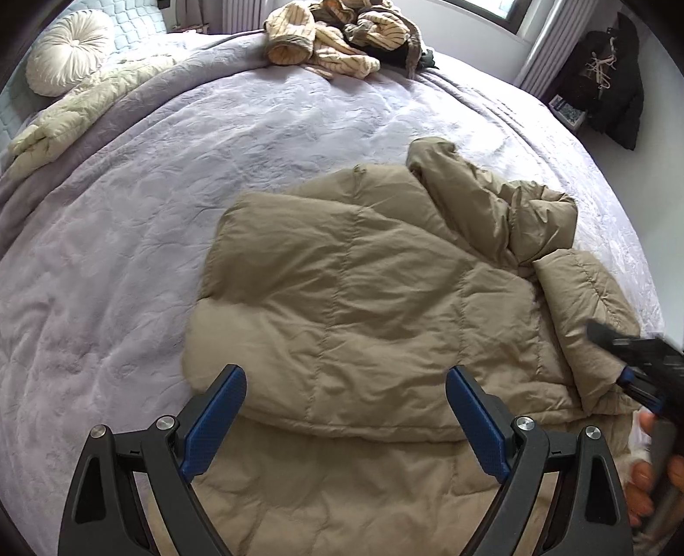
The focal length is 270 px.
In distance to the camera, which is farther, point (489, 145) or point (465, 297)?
point (489, 145)

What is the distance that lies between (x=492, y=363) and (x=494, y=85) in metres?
1.05

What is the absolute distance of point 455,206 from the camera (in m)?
0.22

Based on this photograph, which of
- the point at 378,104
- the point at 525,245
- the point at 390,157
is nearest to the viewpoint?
the point at 525,245

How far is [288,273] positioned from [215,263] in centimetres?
5.3

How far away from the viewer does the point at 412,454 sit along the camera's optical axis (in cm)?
13.9

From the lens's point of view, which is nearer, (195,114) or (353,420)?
(353,420)

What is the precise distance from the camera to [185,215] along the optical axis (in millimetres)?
229

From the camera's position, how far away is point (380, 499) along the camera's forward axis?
4.75 inches

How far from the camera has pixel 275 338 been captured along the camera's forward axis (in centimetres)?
15.3

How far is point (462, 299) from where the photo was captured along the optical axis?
7.29 inches

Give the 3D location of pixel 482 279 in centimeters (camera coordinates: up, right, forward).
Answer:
(0.0, 11.5, 19.9)

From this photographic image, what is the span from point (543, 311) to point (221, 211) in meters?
0.32

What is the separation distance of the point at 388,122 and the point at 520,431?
0.41 m

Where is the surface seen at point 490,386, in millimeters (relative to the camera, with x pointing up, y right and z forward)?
(-74, 103, 155)

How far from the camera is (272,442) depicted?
13.0 centimetres

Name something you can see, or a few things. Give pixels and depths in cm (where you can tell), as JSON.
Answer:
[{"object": "tan puffer jacket", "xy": [364, 301], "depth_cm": 17.2}, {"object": "round white cushion", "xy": [67, 51]}, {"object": "cream blanket", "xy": [82, 110]}, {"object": "lavender bedspread", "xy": [126, 257], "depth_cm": 19.8}]

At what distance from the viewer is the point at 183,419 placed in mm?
67
